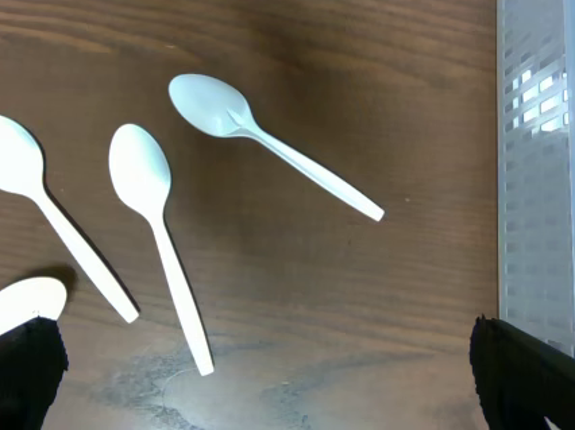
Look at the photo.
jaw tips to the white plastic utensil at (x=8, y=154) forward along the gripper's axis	19 centimeters
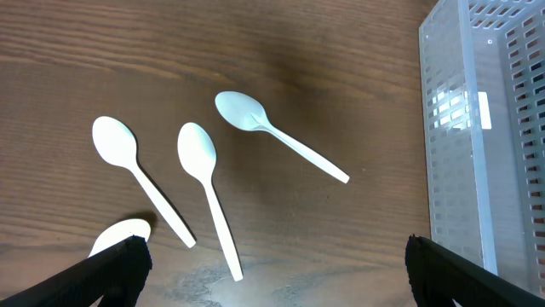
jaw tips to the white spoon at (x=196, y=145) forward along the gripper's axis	19 centimeters
